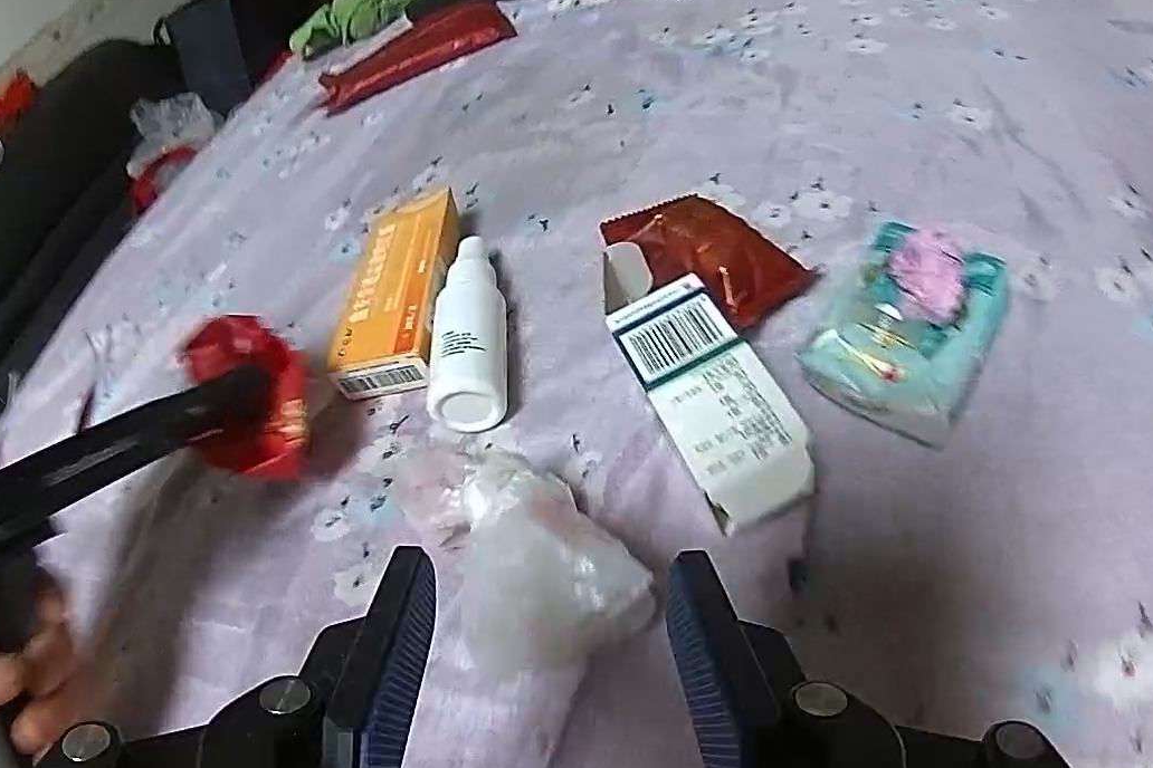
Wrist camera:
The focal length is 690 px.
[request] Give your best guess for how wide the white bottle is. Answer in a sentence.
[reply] It measures about 3.0 centimetres.
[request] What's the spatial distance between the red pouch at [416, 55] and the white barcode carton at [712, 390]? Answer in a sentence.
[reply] It's about 43.9 centimetres.
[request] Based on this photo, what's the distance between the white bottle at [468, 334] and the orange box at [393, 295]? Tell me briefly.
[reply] Close to 5.7 centimetres.
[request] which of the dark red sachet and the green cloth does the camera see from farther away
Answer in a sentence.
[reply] The green cloth is more distant.
